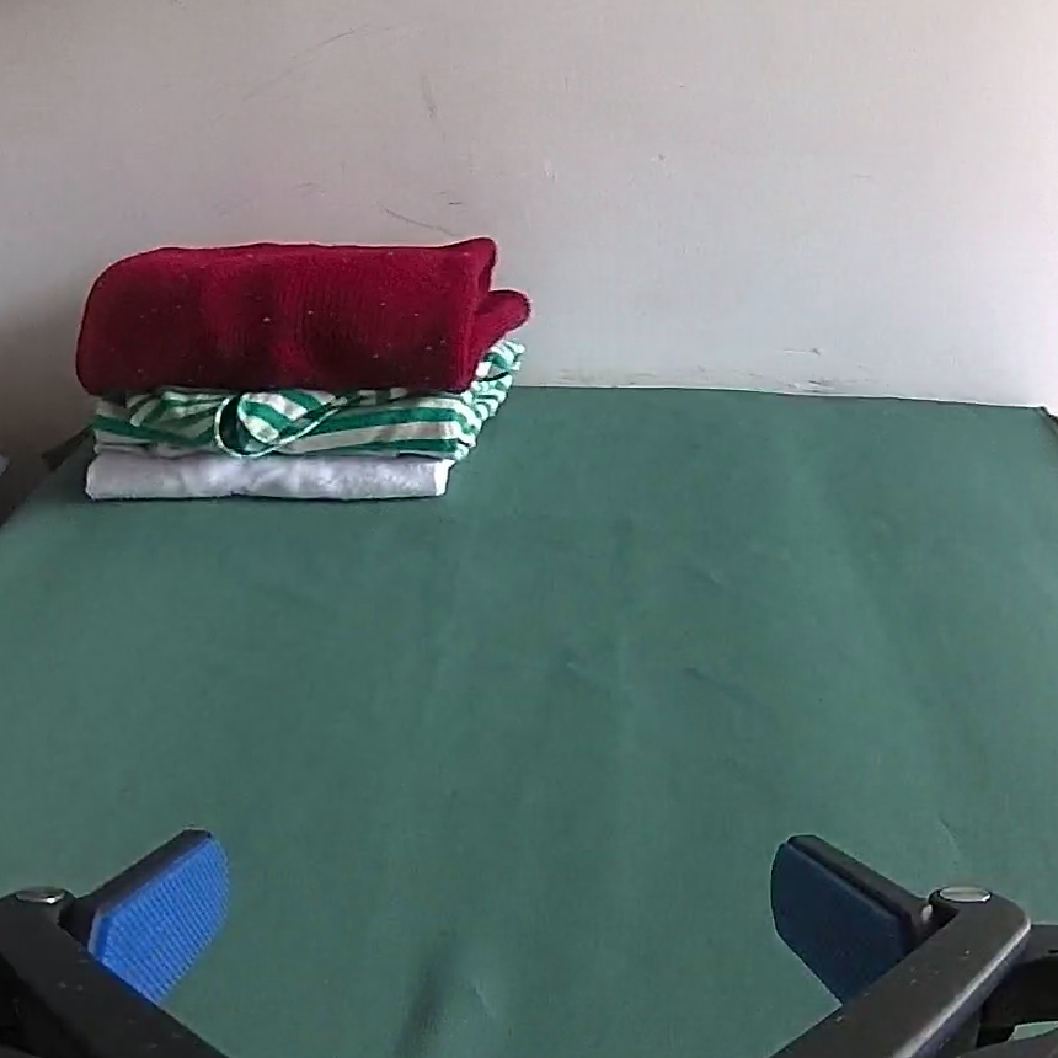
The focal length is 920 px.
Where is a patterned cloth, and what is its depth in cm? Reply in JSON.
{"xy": [174, 418], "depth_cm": 56.7}
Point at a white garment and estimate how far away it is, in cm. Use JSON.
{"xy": [118, 474], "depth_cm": 60.7}
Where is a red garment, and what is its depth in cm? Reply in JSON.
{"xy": [337, 319], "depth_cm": 54.8}
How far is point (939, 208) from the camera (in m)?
0.613
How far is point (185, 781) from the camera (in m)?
0.395
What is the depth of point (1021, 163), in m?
0.578
